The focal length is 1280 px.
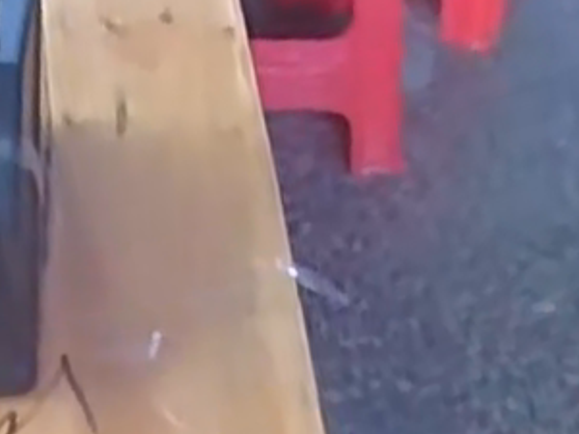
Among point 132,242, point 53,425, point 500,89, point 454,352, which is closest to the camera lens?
point 53,425

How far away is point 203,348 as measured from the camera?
0.426 m

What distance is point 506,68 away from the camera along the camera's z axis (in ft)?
6.090

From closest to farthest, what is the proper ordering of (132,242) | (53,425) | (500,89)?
(53,425) < (132,242) < (500,89)

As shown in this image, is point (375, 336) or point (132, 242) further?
point (375, 336)

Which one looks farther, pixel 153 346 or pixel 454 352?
pixel 454 352

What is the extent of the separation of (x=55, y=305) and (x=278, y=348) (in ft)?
0.254

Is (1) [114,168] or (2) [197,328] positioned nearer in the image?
(2) [197,328]

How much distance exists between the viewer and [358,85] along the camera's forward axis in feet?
5.262

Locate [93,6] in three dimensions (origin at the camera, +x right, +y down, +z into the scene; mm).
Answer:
(-90, -96, 581)

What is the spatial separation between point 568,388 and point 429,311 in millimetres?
177

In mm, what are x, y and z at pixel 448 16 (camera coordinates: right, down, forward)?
(230, -291, 1873)

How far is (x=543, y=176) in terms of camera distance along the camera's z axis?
1684mm

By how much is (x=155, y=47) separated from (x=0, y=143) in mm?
163

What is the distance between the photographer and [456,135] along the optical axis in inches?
67.36

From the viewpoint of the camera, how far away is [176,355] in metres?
0.422

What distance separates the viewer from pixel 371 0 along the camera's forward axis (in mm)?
1515

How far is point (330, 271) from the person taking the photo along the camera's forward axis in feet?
4.991

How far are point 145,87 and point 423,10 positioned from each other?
54.27 inches

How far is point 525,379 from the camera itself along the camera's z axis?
4.639 feet

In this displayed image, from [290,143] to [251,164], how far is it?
1.233 meters

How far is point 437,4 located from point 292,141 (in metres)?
0.322

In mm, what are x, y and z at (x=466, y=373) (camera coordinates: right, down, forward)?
(192, 171, 1409)
